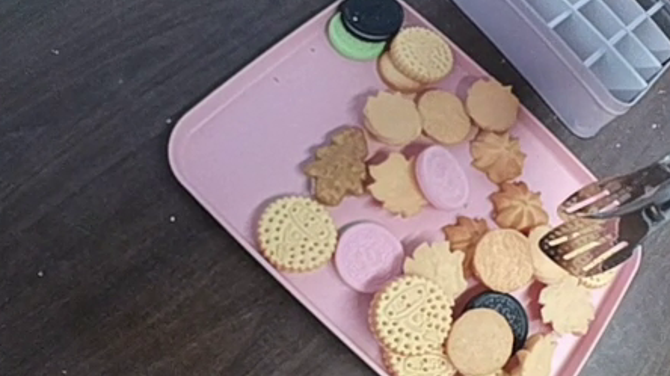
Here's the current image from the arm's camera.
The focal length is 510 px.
If the hand sits mid-frame, which side of it, left or right, has less room to spare because of the white divided box at <583, 23>?

Right

Is the white divided box at <583, 23> closer to the image's left edge than to its right edge?

No

